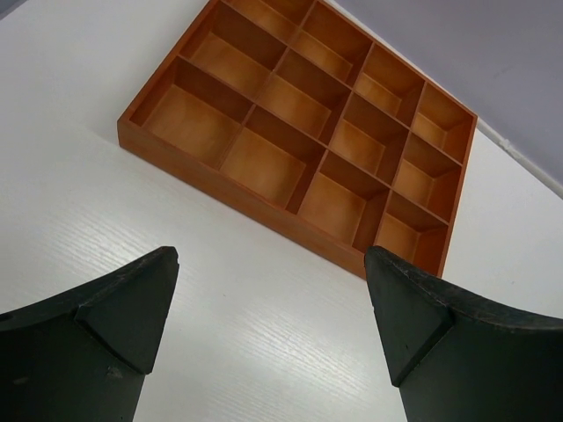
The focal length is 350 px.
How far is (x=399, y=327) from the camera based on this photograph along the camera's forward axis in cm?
11.0

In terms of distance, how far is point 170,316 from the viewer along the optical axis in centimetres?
29.6

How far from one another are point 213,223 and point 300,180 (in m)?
0.100

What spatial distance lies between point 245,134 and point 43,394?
309 mm

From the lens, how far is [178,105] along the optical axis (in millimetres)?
336

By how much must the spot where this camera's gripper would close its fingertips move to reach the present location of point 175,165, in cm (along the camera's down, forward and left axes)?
(-6.1, 15.4, 9.0)

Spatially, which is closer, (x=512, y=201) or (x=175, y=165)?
(x=175, y=165)

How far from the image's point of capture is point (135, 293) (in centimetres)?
10.9

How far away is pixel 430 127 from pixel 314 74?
0.604ft

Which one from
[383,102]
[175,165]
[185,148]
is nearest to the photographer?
[175,165]

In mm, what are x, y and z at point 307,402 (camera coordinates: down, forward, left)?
(176, 323, -22)

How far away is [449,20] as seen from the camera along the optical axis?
0.446m

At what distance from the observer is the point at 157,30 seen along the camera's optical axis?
35.2cm

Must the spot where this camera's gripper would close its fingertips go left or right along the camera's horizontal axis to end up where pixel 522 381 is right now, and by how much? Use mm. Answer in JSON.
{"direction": "right", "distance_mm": 46}

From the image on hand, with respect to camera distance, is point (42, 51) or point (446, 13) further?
point (446, 13)

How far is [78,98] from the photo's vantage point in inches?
12.13

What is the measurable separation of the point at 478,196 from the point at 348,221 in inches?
8.71

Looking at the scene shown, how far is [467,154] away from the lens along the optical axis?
1.372ft

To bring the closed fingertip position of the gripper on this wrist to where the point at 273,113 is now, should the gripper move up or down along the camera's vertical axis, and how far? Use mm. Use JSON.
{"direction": "up", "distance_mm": 112}

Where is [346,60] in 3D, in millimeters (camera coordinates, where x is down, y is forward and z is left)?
(-195, 429, -78)

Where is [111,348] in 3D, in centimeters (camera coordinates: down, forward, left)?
(3.6, 9.4, 4.7)

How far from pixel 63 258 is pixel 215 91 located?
197 mm

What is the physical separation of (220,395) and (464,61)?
0.521 metres

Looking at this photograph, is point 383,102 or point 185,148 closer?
point 185,148

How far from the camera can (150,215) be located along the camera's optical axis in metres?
0.309

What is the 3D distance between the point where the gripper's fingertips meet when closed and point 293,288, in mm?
203

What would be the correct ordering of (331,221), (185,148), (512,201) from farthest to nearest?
(512,201) > (331,221) > (185,148)
